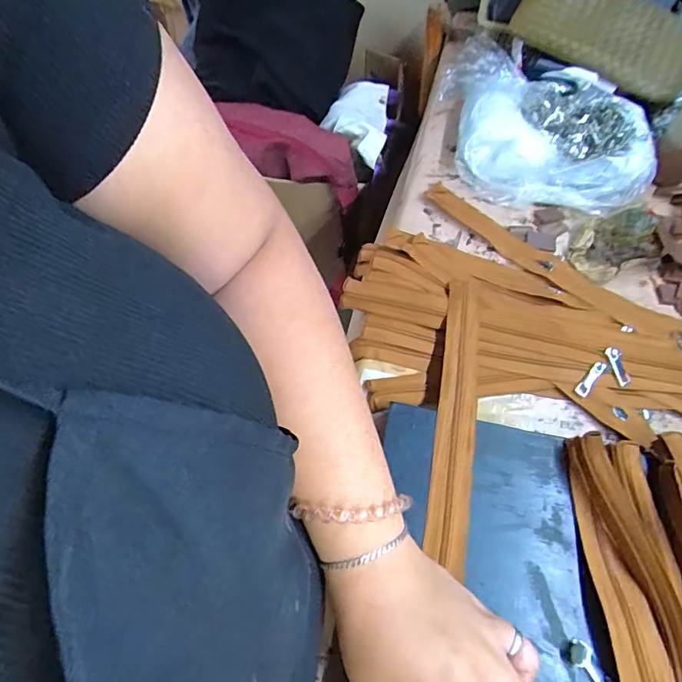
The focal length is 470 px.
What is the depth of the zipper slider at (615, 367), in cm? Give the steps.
Edge pixels: (609, 347), (625, 387)
Actual size ≈ 3.7 cm
Apparent size = √((625 − 609)² + (387 − 347)²) = 43 px
Depth = focal length × actual size / apparent size = 470 × 3.7 / 43 = 40.4 cm
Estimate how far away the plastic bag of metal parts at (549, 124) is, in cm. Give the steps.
Edge pixels: (456, 135), (653, 135)
Actual size ≈ 21.9 cm
Apparent size = 653 − 456 = 197 px
Depth = focal length × actual size / apparent size = 470 × 21.9 / 197 = 52.2 cm
